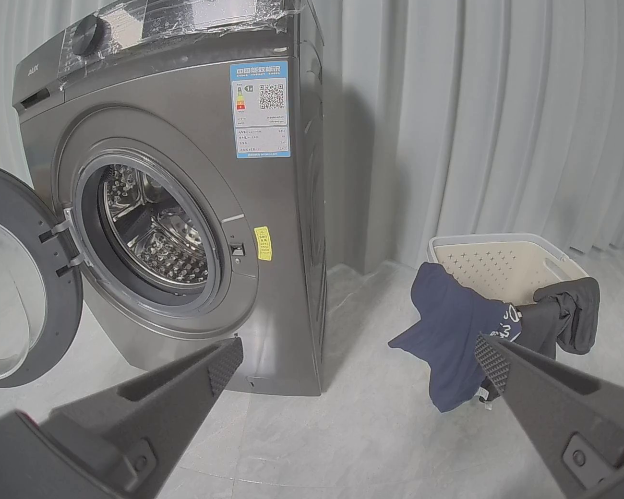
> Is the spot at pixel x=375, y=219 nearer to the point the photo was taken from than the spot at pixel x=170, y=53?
no
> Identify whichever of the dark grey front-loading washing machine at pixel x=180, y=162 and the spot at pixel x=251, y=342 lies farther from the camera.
The spot at pixel x=251, y=342 is more distant.
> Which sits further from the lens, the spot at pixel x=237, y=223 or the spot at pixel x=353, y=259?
It would be the spot at pixel x=353, y=259.
